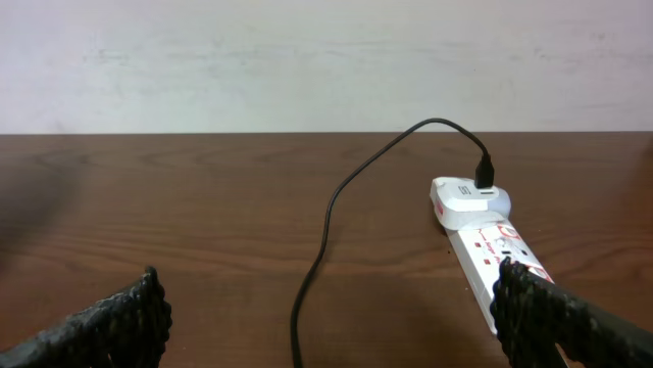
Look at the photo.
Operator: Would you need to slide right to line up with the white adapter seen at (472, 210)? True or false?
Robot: true
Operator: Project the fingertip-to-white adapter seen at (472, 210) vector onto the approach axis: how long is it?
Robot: The approach-axis offset between the TCP and the white adapter seen at (472, 210) is 20.7 centimetres.
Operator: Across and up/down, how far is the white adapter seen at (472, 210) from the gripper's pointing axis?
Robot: The in-plane displacement from the gripper axis to the white adapter seen at (472, 210) amounts to 14.2 centimetres right and 8.5 centimetres down.
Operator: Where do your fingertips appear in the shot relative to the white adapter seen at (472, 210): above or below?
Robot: The fingertips appear below the white adapter seen at (472, 210) in the shot.
